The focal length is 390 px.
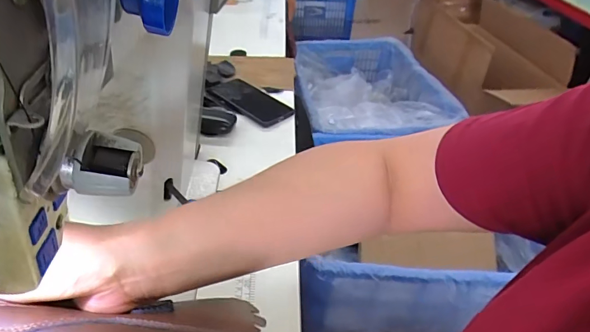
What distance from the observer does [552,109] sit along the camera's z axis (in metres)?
0.27

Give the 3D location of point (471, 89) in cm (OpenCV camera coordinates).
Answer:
(67.0, -29.4, 158.7)

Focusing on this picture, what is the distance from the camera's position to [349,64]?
5.986 feet

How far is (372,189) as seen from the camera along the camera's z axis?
31.8cm

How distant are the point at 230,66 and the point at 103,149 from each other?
811 millimetres

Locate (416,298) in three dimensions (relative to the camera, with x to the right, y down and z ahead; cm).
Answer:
(21.7, 24.1, 75.4)

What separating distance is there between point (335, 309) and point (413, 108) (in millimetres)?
764

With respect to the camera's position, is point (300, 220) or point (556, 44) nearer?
point (300, 220)

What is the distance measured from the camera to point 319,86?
5.284 ft

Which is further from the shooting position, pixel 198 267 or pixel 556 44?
pixel 556 44

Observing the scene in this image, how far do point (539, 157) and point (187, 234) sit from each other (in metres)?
0.22

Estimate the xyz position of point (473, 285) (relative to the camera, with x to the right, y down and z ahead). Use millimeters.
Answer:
(294, 199, 702)

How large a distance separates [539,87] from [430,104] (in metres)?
0.60

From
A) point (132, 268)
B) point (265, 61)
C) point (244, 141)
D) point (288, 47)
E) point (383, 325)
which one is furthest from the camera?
point (288, 47)

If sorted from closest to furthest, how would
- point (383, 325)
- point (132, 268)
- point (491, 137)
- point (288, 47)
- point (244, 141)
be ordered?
point (132, 268) → point (491, 137) → point (244, 141) → point (383, 325) → point (288, 47)

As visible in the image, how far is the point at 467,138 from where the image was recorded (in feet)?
1.00

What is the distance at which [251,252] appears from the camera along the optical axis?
278 mm

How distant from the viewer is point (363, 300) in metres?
0.76

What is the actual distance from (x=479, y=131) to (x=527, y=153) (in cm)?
3.9

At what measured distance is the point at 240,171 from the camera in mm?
607

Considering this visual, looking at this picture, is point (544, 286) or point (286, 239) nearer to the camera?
point (544, 286)

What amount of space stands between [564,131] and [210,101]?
1.972 ft

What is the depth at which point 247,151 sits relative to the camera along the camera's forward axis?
0.66 m
